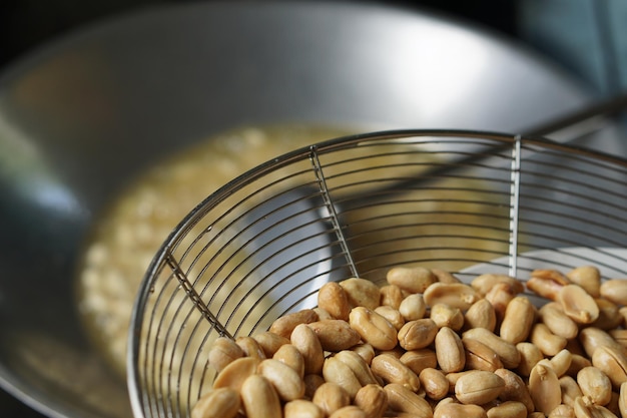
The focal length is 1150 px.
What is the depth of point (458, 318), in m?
0.33
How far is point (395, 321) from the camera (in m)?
0.33
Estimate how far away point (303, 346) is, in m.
0.31
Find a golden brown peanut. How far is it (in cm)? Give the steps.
Pixel: (496, 346)
Opposite edges: (468, 330), (519, 361)
Size in pixels = sqrt((519 - 468)**2 + (361 - 330)**2) = 60 px
Actual size ~ 1.7 cm
Depth = focal length * actual size / size in pixels = 1150 * 1.7 / 60 = 32.6 cm
